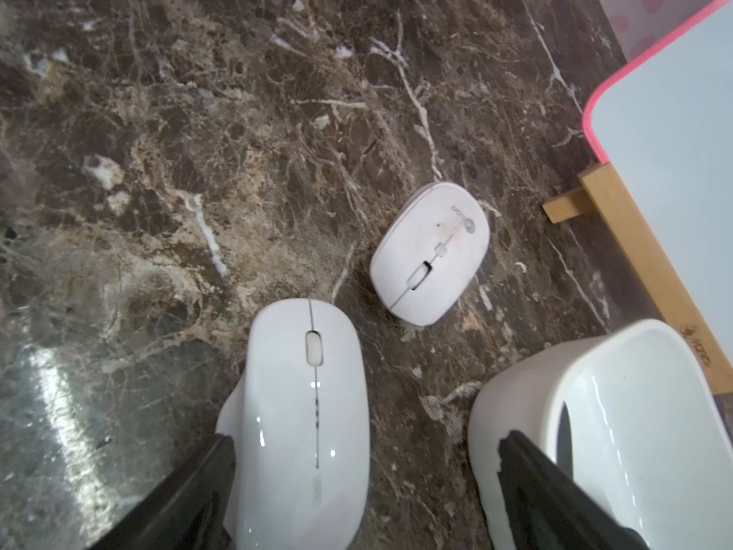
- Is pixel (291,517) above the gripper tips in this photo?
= no
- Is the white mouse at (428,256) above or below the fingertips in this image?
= above
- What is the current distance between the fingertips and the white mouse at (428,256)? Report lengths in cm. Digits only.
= 11.4
